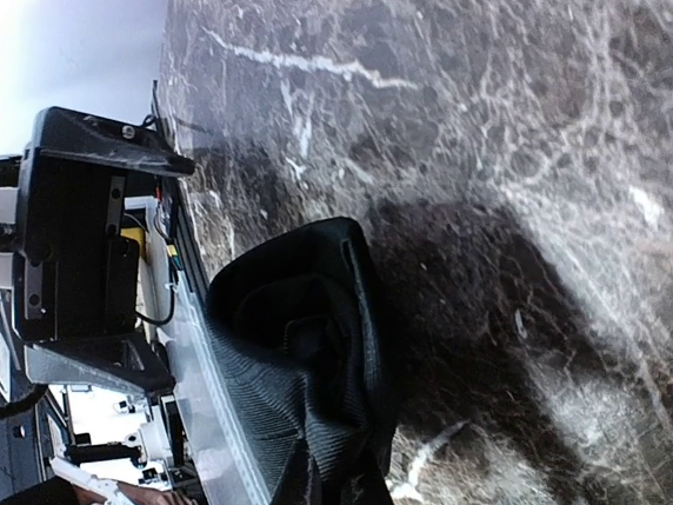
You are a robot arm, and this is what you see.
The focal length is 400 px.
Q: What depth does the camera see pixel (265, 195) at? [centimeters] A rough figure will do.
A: 21
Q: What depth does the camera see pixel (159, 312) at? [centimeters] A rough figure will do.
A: 68
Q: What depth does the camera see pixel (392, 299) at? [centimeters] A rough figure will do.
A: 13
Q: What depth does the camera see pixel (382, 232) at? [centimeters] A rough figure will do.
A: 13
